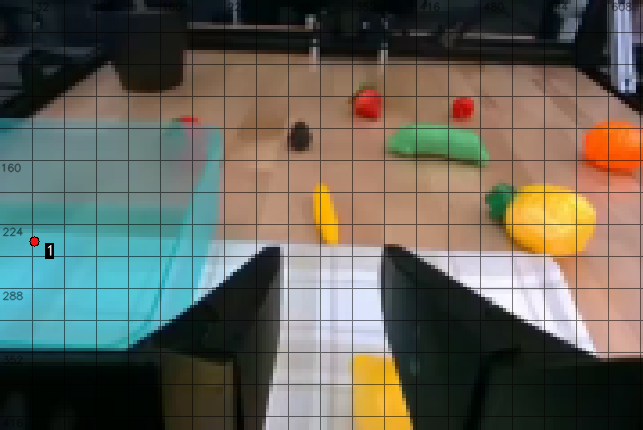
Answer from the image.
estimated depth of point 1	0.31 m
